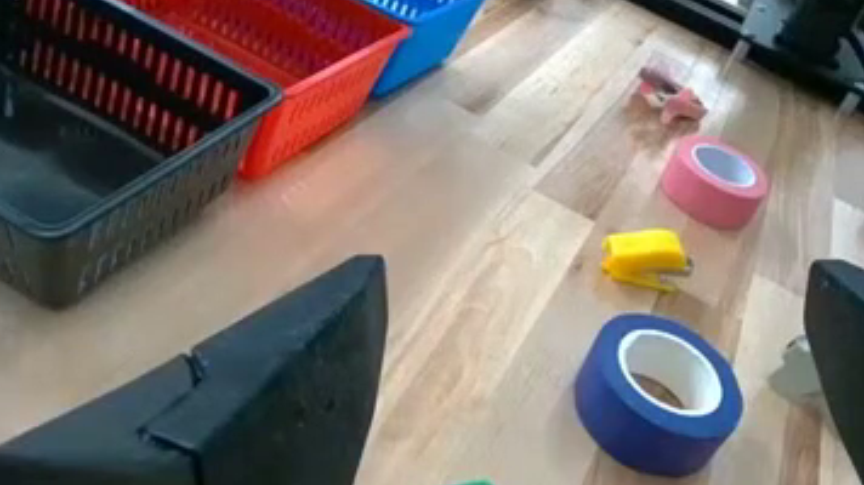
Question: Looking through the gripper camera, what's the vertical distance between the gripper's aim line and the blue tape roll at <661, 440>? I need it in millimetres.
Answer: down: 134

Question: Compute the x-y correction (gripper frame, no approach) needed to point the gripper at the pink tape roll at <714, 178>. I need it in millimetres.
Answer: right: 96, down: 104

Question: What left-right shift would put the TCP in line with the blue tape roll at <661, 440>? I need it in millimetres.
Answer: right: 37

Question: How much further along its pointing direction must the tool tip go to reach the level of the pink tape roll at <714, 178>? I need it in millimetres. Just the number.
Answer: 332

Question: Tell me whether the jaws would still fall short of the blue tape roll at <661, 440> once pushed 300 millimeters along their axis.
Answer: No.

